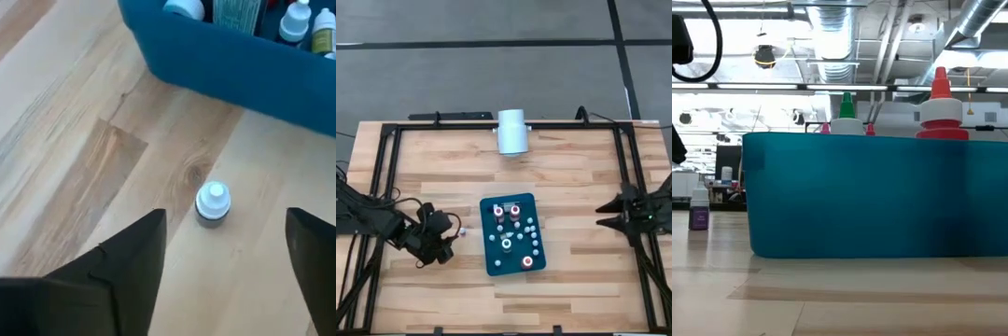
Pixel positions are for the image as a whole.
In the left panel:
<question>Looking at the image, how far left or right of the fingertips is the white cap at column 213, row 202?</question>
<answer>left: 0.2 inches</answer>
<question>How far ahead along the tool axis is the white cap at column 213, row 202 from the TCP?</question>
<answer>1.3 inches</answer>
